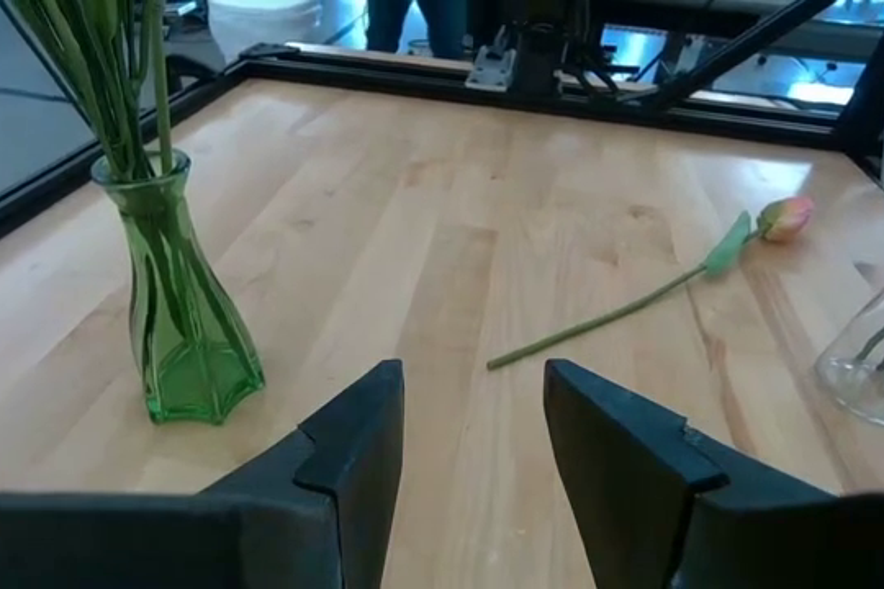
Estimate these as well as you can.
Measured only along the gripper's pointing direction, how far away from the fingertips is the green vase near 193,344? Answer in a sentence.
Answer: Measured along the approach axis, the fingertips are short of the green vase near 193,344 by 13.3 centimeters.
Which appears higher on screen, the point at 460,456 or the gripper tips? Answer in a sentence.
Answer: In the picture, the gripper tips appear higher than the point at 460,456.
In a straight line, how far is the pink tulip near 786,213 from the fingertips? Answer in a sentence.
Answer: The gap between the jaw tips and the pink tulip near 786,213 is about 43.9 centimeters.
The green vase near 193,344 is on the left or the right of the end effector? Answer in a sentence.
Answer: In the photo, the green vase near 193,344 is found to the left of the gripper.
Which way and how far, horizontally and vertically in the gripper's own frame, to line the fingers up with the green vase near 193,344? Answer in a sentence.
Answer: The in-plane displacement from the gripper axis to the green vase near 193,344 amounts to 12.1 centimeters left and 5.0 centimeters down.
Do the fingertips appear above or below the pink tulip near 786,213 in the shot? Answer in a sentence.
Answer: The fingertips appear below the pink tulip near 786,213 in the shot.
